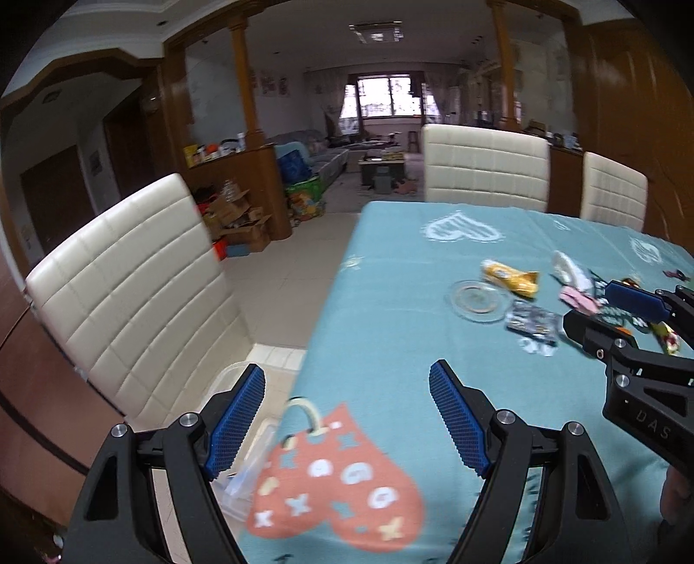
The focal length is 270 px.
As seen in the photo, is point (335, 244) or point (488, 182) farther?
point (335, 244)

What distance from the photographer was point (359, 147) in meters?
4.430

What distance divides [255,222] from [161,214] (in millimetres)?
1804

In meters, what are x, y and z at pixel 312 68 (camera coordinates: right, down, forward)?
(-0.720, -4.758, 4.074)

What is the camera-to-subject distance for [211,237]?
6.792ft

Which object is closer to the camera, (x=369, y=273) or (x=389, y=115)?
(x=369, y=273)

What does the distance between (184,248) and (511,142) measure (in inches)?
33.92

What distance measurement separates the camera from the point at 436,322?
0.294m

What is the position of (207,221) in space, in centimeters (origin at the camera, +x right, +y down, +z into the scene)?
(-118.3, -61.7, 197.4)

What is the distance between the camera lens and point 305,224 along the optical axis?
2.541 meters

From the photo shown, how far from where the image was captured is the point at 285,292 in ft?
5.515

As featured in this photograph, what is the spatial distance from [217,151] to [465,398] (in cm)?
259.1

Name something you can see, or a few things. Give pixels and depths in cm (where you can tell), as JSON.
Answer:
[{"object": "clear glass dish", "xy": [479, 300]}, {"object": "silver foil wrapper", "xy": [531, 323], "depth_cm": 26.3}, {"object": "yellow snack packet", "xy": [512, 278], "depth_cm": 31.0}, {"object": "teal tablecloth", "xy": [391, 304], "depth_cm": 32.8}, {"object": "clear plastic bin", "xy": [247, 434]}]

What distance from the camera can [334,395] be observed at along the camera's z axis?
0.772ft

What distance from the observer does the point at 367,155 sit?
11.808ft

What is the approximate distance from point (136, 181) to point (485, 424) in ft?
12.262

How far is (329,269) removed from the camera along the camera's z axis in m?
1.833

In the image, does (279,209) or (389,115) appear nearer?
(279,209)
